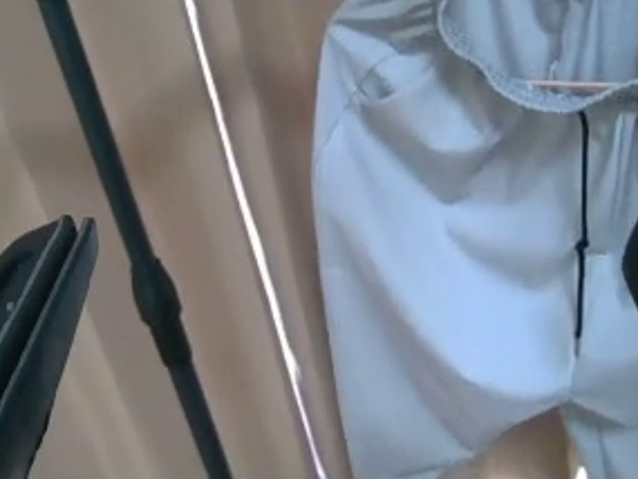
Q: Point x=245, y=10 is how far from point x=594, y=177? Report lengths in centimeters.
A: About 37.0 cm
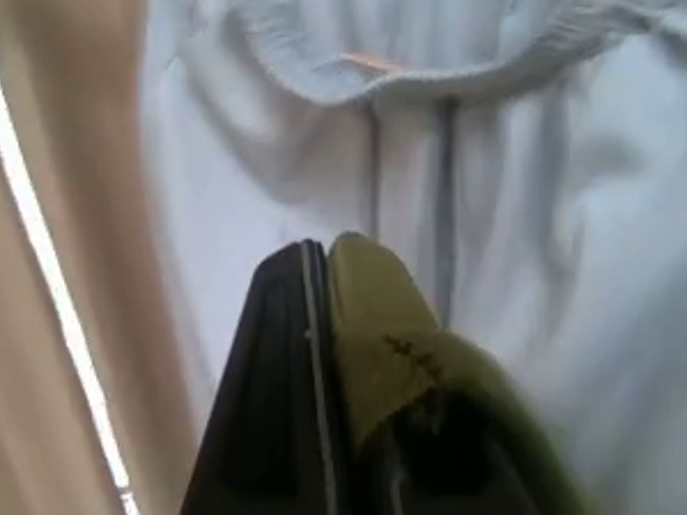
Q: Point x=72, y=274 is how far from point x=325, y=47? Report lengths in centimeters.
A: About 37.8 cm
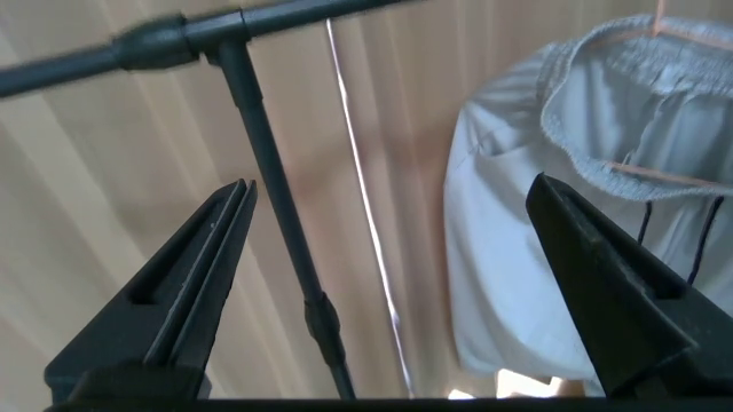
Q: Point x=684, y=259 is how far from point x=174, y=168? Report lengths in centimeters.
A: About 57.5 cm
